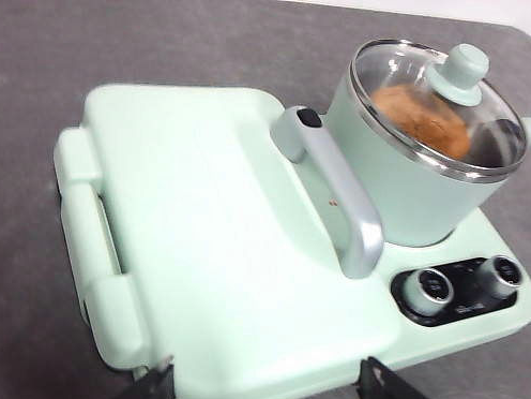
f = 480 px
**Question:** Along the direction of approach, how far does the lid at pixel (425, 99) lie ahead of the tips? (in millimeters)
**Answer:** ~299 millimeters

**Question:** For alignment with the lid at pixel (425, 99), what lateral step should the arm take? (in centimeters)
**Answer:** Right by 12.3 centimeters

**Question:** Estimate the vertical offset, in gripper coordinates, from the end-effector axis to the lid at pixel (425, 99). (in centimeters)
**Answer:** Up by 5.3 centimeters

